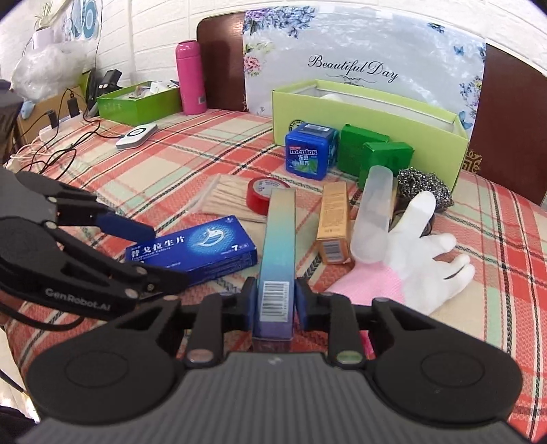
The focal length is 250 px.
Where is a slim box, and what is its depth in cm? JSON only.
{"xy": [333, 230], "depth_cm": 19.7}
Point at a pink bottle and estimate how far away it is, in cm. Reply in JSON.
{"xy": [187, 53], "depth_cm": 47.5}
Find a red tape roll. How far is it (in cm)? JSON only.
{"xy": [259, 188], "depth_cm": 26.1}
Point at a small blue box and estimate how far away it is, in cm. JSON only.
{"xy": [211, 250], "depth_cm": 19.8}
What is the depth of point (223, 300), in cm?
9.3
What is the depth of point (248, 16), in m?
0.42
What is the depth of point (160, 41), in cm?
59.0
